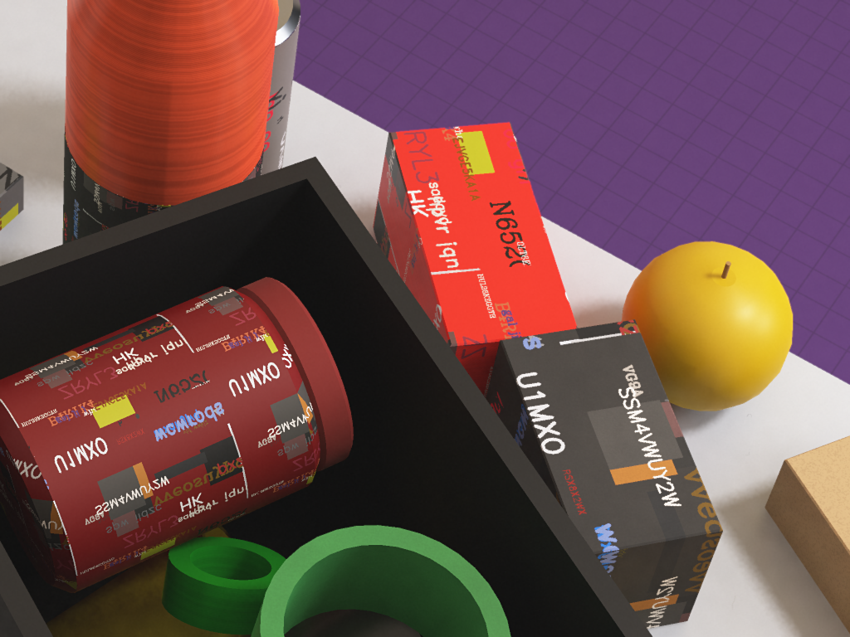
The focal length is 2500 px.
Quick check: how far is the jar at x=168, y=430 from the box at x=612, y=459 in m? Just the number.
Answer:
0.261
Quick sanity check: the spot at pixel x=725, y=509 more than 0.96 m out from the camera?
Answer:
yes
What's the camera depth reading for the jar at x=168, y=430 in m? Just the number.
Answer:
0.931
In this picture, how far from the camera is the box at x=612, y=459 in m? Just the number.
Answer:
1.120
